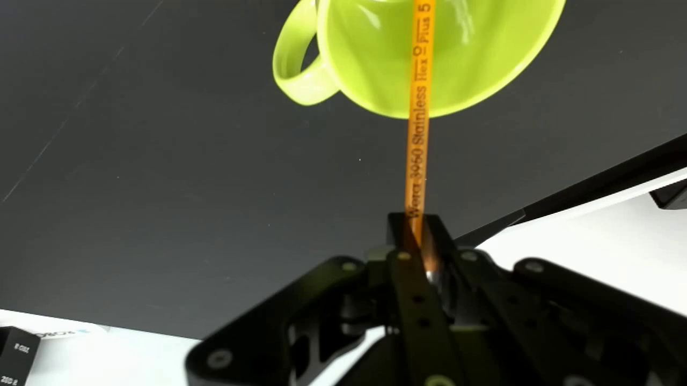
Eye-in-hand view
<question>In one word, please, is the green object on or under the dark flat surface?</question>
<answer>On</answer>
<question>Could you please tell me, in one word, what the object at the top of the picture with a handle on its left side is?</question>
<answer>Mug</answer>
<question>Work out which of the spot at (670, 314) and the mug at (370, 80) is closer to the camera.</question>
<answer>the spot at (670, 314)</answer>
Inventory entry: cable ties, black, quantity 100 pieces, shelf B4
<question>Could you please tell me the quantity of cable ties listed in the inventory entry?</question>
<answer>100 pieces</answer>
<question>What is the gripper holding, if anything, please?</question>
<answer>An orange hex key</answer>
